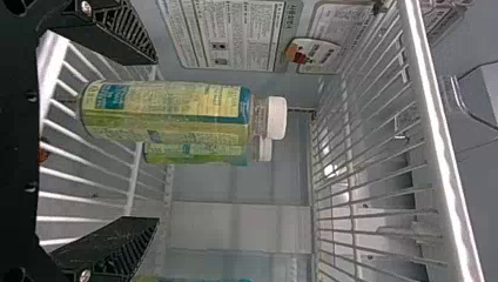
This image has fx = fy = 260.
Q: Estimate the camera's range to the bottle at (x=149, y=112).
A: 21.5 cm
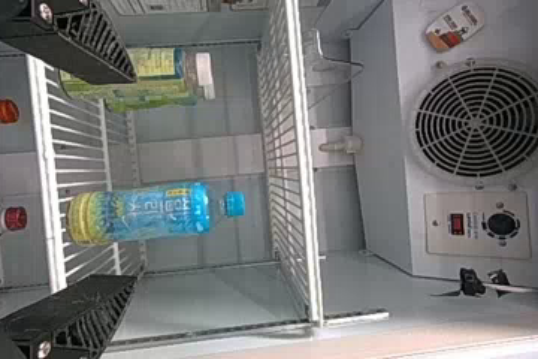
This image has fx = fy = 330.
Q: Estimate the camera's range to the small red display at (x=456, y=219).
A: 49.0 cm
